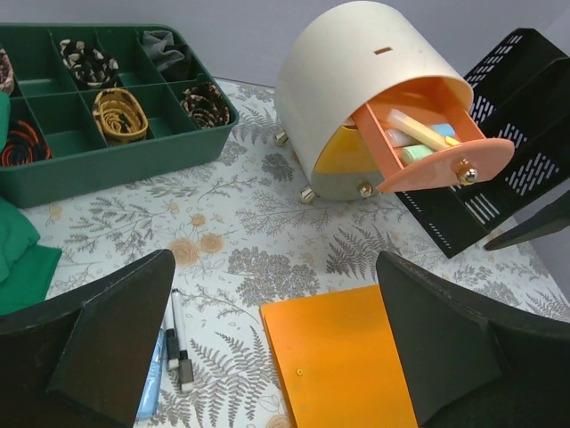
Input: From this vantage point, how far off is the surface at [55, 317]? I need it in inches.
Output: 3.0 inches
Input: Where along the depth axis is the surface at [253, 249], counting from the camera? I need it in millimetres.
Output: 483 millimetres
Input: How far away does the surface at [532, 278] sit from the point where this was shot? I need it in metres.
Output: 0.670 metres
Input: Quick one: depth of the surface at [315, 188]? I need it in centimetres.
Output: 51.4 centimetres
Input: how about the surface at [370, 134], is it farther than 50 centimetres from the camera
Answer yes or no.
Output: no
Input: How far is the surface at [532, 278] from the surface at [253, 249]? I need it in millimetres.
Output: 565 millimetres
